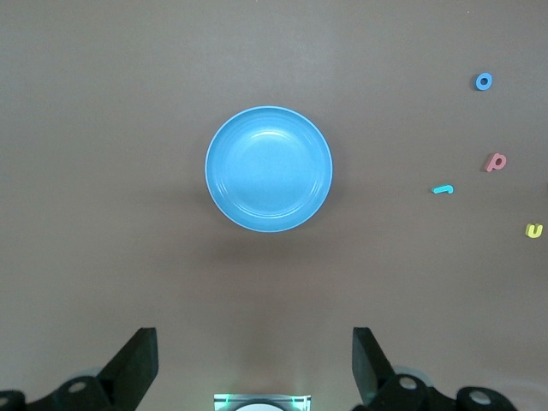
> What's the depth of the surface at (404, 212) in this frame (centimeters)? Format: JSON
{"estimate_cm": 56.4}
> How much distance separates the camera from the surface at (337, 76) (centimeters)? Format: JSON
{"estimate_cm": 50.3}
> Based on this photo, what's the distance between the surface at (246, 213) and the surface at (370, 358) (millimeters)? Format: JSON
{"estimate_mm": 435}
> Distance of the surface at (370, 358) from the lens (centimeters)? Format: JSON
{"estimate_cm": 12.1}
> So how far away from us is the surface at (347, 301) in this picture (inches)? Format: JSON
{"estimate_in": 23.9}
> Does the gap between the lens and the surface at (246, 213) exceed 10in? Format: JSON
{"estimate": true}
